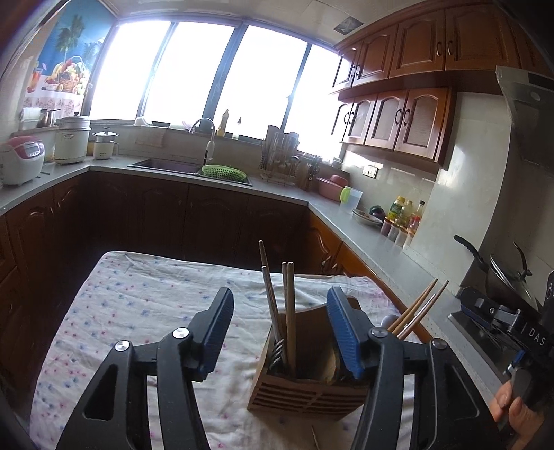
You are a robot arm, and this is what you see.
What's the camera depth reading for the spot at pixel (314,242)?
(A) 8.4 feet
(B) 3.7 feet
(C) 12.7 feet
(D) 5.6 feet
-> B
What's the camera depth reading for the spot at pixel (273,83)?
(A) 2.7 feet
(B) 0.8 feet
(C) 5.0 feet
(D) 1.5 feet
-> C
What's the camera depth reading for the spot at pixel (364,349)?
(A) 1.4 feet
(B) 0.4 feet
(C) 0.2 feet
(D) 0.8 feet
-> C
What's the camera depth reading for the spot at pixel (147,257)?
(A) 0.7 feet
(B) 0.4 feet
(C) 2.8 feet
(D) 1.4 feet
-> D
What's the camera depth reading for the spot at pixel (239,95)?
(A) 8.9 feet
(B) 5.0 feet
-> B
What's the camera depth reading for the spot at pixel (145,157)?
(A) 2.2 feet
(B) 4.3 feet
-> B
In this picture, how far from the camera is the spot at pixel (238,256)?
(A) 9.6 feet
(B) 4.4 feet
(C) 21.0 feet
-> B
